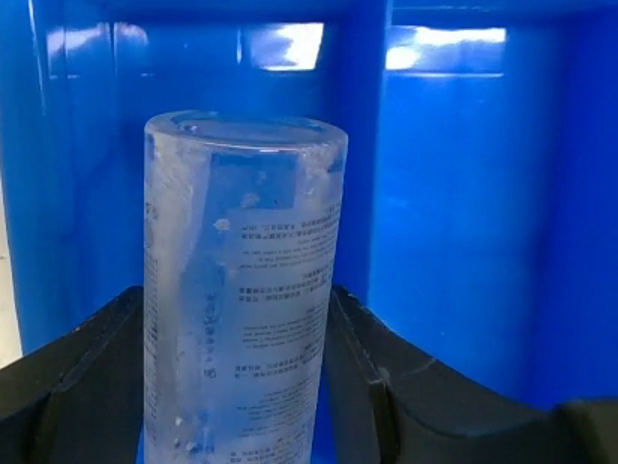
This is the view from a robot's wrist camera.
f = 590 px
Input: Estimate depth: point (x=186, y=137).
Output: Close to 0.107 m.
Input: Between point (x=195, y=36) and point (x=467, y=268), which is nearer the lens?
Output: Closer: point (x=195, y=36)
Input: What's the range from the camera to point (x=539, y=89)?
Output: Somewhere near 0.218 m.
Input: Depth of point (x=227, y=383) from the viewer?
Output: Somewhere near 0.119 m.
Input: What's the depth of point (x=563, y=307) in this frame?
Output: 0.221 m or so.
Input: I'd like the distance from the camera to point (x=122, y=101).
Output: About 0.200 m.
